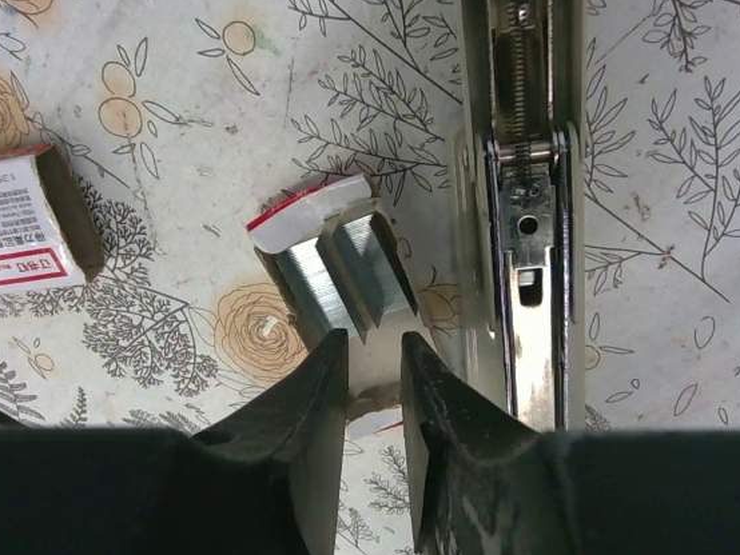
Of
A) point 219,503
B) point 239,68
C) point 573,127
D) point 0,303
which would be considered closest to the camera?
point 219,503

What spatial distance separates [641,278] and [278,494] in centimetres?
12.9

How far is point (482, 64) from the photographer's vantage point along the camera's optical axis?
102 mm

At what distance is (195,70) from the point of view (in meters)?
0.14

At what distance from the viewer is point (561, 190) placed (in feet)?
0.35

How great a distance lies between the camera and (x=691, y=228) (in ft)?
0.44

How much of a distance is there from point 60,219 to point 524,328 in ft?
0.43

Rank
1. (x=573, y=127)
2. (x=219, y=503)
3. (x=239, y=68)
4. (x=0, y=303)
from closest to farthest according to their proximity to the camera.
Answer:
(x=219, y=503) → (x=573, y=127) → (x=239, y=68) → (x=0, y=303)

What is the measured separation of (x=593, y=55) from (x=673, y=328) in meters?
0.08

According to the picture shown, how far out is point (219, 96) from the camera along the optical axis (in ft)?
0.45

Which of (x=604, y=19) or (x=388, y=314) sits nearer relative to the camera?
(x=604, y=19)

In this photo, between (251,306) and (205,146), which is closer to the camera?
(205,146)

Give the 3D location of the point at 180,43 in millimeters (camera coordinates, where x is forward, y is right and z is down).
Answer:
(133, -48, -60)

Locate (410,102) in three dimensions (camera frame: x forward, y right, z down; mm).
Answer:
(131, 10, -44)

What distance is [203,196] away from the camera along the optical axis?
151 mm

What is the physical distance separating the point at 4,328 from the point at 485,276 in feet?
0.56

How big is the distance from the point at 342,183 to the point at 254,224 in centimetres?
2.7

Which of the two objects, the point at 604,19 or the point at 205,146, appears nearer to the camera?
the point at 604,19

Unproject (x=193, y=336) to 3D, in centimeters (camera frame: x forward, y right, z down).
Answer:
(17.6, -5.9, 2.0)

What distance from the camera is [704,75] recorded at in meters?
0.12

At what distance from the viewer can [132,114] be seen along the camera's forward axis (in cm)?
14.3

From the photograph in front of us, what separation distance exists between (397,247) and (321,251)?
2.1 centimetres

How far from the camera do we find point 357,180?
133mm
